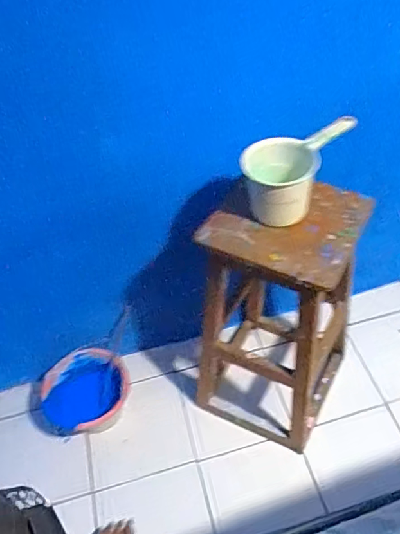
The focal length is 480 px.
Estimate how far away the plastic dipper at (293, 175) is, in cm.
96.7
